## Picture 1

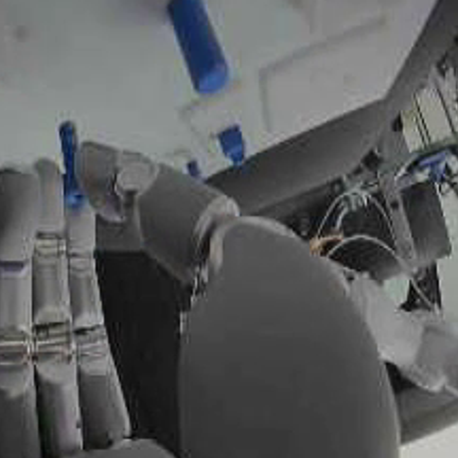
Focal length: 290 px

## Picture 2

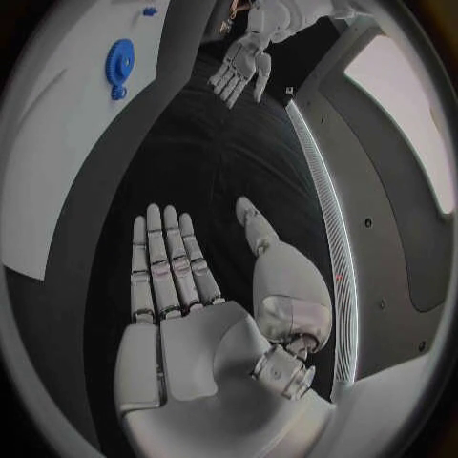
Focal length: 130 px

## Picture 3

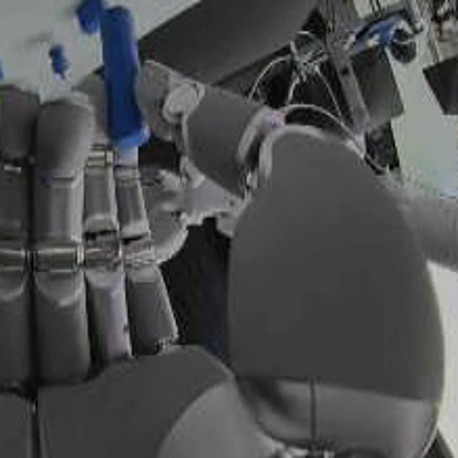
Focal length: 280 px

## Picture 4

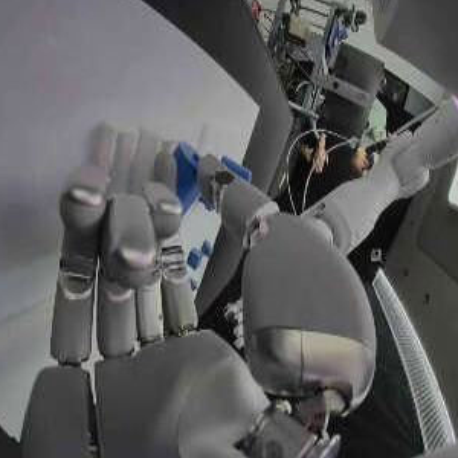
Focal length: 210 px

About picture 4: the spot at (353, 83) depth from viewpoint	108.9 cm
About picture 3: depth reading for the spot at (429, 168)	314.9 cm
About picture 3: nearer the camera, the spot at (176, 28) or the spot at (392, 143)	the spot at (176, 28)
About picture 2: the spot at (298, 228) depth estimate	95.8 cm
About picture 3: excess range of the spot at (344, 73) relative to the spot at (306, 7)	74.3 cm
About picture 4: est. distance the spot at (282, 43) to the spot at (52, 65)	153.8 cm
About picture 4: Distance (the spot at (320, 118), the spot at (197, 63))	134.7 cm
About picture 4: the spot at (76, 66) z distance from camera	7.3 cm
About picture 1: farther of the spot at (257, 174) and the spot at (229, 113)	the spot at (257, 174)
